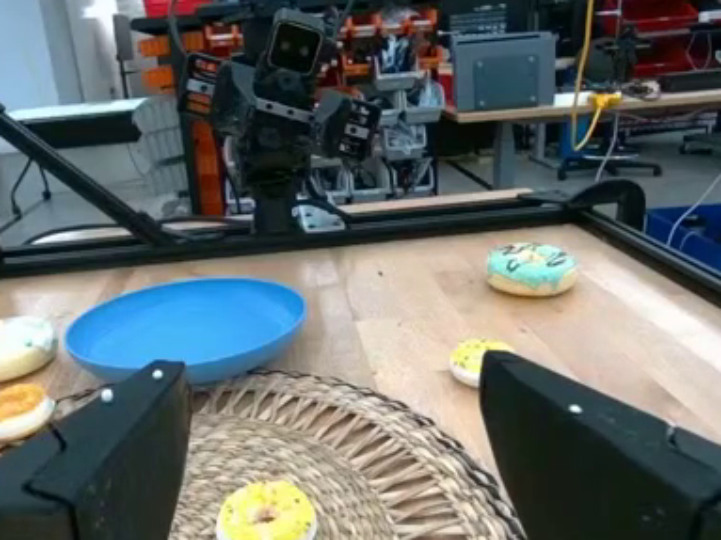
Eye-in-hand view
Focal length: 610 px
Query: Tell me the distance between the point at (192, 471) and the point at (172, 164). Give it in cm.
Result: 241.5
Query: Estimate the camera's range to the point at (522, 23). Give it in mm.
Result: 4676
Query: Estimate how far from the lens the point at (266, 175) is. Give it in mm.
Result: 701
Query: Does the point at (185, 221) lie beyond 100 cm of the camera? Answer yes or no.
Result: No.
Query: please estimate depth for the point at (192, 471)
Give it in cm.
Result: 34.3
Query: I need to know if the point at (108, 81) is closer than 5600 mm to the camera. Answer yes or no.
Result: Yes.
